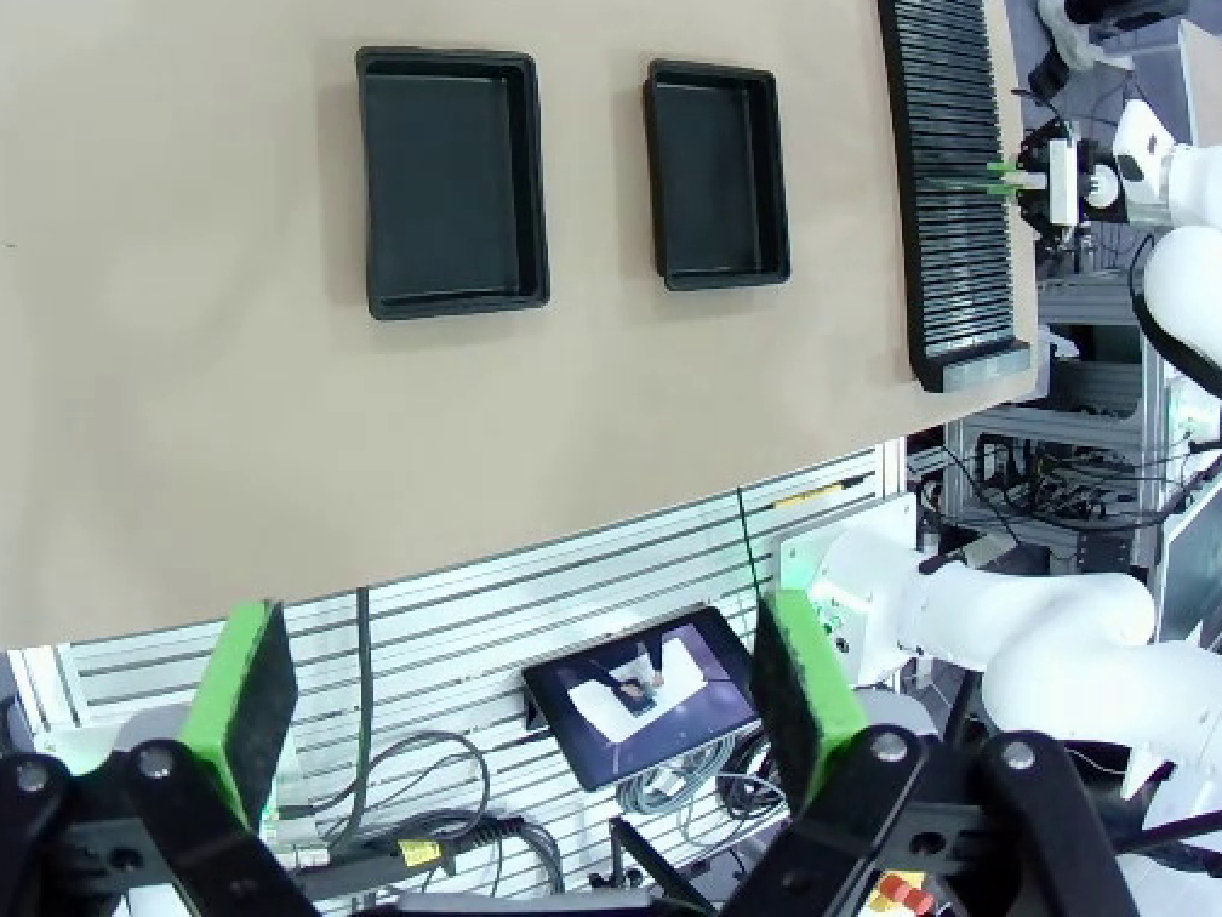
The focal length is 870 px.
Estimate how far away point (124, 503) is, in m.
0.547
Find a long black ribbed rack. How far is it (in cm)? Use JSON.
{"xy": [966, 345], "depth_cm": 88.3}
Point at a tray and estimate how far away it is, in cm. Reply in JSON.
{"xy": [454, 163], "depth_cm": 63.8}
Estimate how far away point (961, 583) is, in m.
0.856
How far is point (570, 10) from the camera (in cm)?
67.3
